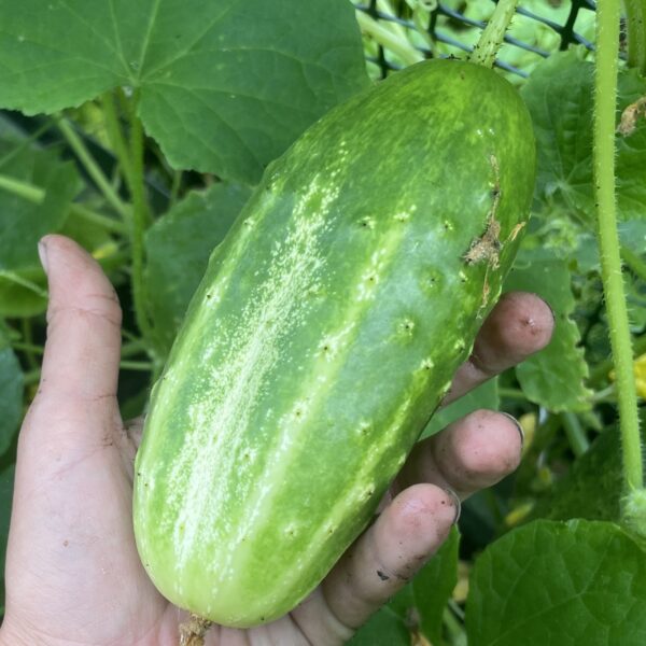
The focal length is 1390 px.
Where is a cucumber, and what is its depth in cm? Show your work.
Position in the image: (327, 336)
Opposite edges: (181, 603), (478, 69)
Apparent size = sqrt((478 - 181)**2 + (603 - 69)**2) = 611 px
True size ~ 17.5 cm
Depth = focal length * true size / apparent size = 1390 * 17.5 / 611 = 39.8 cm
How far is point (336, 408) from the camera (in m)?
0.39
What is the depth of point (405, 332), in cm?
39.3
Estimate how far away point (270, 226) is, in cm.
40.6
